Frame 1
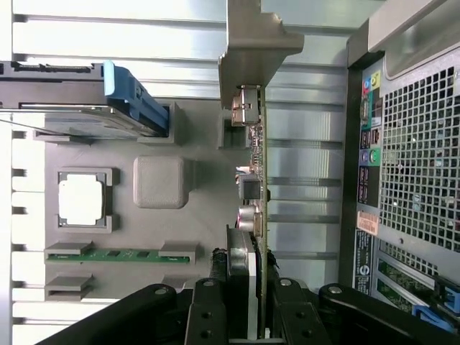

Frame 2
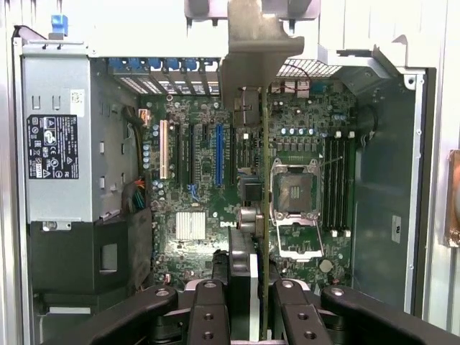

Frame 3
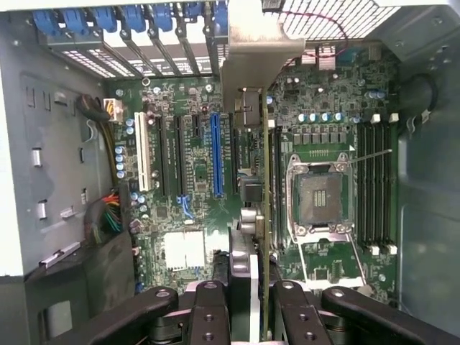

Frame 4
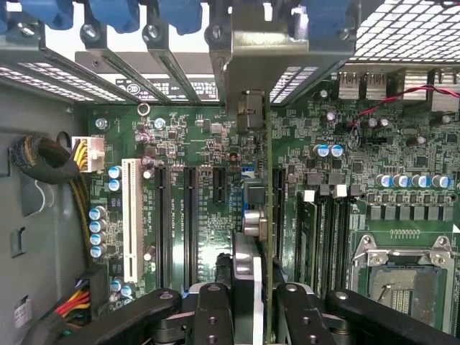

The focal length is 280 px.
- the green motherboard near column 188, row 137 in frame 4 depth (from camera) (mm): 201
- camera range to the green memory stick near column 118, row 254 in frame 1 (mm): 279
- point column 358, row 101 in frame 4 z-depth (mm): 197
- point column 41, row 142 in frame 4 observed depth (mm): 149
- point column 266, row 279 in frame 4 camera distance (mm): 116
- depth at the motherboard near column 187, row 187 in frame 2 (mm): 422
